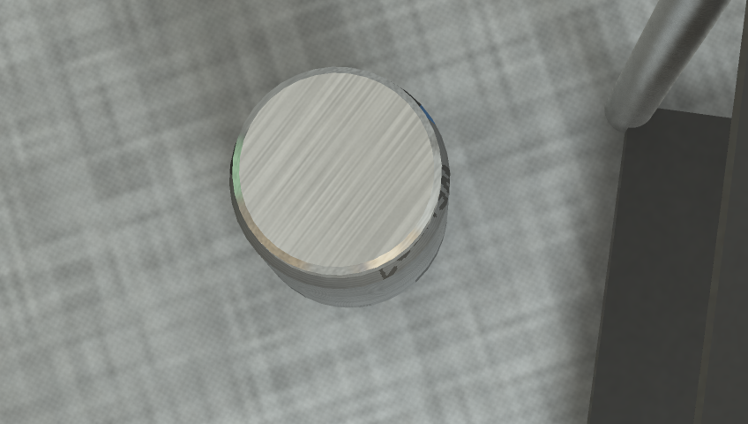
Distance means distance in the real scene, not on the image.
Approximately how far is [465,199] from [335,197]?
115 mm

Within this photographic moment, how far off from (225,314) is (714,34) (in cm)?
17.7

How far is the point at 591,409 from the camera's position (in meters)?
0.663

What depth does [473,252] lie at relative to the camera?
68.1 centimetres

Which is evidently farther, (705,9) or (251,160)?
(251,160)

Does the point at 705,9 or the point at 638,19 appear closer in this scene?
the point at 705,9

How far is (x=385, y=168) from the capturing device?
0.575 metres

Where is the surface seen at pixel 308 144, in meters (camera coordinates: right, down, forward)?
(-0.017, -0.018, 0.576)

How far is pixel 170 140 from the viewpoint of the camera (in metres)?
0.687

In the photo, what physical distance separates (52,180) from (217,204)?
5.3cm

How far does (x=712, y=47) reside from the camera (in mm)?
686

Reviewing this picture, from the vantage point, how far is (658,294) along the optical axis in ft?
2.186

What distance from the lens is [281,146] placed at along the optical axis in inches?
22.67

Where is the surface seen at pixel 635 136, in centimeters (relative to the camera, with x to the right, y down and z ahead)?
(8.1, -2.3, 67.2)

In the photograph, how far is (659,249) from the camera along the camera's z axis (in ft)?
2.191

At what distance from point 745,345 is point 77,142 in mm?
340
